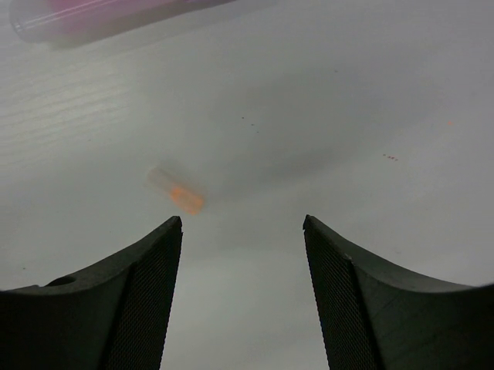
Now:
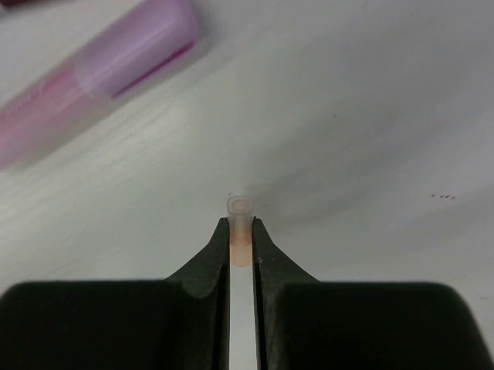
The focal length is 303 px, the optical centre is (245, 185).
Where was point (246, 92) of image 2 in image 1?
[280, 37]
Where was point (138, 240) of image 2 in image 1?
[152, 150]
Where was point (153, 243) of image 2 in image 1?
[165, 155]
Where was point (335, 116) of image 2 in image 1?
[335, 74]
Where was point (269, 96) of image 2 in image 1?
[295, 45]
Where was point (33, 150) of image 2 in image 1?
[88, 37]
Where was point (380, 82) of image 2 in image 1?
[370, 56]
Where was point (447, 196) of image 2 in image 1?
[392, 158]
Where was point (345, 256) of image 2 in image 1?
[314, 199]
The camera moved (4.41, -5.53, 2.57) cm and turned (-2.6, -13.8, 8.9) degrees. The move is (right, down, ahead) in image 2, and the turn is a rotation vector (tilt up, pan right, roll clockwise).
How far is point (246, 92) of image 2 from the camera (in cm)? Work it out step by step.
Same point in image 1: (280, 37)
Lens distortion: small
Corrected for the turn = (280, 37) rotated by (2.6, 13.8, -8.9) degrees = (332, 2)
Parallax in y = 2 − 92 = -90 px
Pixels from centre = 2 − 185 = -183 px
Depth = (focal length × move down − pixels from centre × move ahead) / parallax = (303 × (-5.53) − (-183) × 2.57) / (-90) = (-1675.59 − (-470.31)) / (-90) = -1205.28 / (-90) = 13.4 cm
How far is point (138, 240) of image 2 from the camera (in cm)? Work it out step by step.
Same point in image 1: (152, 150)
Lens distortion: small
Corrected for the turn = (152, 150) rotated by (2.6, 13.8, -8.9) degrees = (222, 147)
Parallax in y = 147 − 240 = -93 px
Pixels from centre = 147 − 185 = -38 px
Depth = (focal length × move down − pixels from centre × move ahead) / parallax = (303 × (-5.53) − (-38) × 2.57) / (-93) = (-1675.59 − (-97.66)) / (-93) = -1577.93 / (-93) = 17.0 cm
